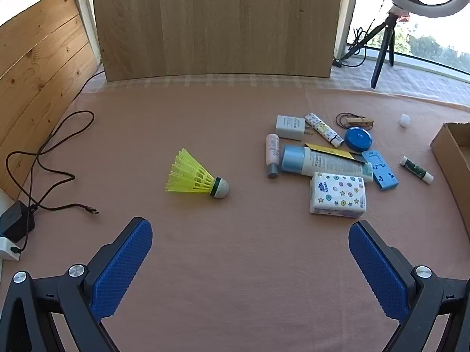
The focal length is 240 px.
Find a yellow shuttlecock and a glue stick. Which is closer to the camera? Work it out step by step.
Yellow shuttlecock: pixel (197, 176), depth ≈ 29.4 cm
Glue stick: pixel (417, 169), depth ≈ 33.6 cm
Compare the depths: 29.4 < 33.6
Closer to the camera: yellow shuttlecock
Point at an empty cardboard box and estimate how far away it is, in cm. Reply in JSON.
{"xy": [454, 141], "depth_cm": 31.0}
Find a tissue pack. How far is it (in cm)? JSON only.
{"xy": [338, 195], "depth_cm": 29.0}
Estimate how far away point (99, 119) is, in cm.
41.9
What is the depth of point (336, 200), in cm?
28.6
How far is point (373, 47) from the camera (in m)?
0.622
